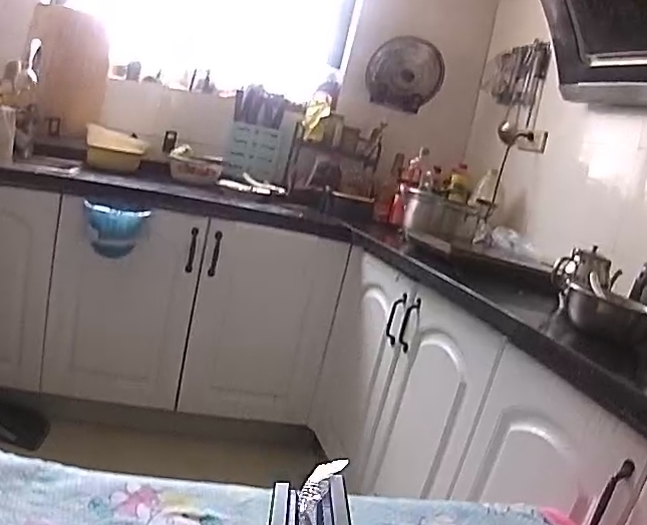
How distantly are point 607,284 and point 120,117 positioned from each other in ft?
5.398

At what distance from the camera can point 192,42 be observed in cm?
214.6

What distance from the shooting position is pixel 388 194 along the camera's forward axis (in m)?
2.159

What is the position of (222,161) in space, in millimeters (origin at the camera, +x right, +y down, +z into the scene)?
(-348, -357, 2126)

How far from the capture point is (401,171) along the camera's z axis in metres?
2.214

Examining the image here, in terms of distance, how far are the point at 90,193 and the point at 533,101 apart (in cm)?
144.1

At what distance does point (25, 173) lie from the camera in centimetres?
149.6

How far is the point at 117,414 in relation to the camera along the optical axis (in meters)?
1.712

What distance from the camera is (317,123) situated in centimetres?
216.0

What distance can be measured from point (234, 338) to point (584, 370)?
3.739 ft

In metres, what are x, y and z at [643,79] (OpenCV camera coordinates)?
(0.807, -0.492, 1.383)

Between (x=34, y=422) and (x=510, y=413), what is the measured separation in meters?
1.317

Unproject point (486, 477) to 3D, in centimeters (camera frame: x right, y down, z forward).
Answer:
(27.9, 35.6, 97.6)

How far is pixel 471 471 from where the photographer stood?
1018mm

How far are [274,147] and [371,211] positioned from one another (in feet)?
1.408

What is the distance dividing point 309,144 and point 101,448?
1.232 meters

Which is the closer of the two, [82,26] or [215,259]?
[215,259]

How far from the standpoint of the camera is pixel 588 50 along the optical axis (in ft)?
5.117

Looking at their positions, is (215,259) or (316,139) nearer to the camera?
(215,259)

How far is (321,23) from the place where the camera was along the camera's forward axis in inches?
88.85

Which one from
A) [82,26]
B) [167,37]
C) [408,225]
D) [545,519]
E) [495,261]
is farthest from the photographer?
[167,37]

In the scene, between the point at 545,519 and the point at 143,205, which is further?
the point at 143,205

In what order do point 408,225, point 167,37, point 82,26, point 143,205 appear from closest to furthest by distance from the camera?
1. point 143,205
2. point 408,225
3. point 82,26
4. point 167,37
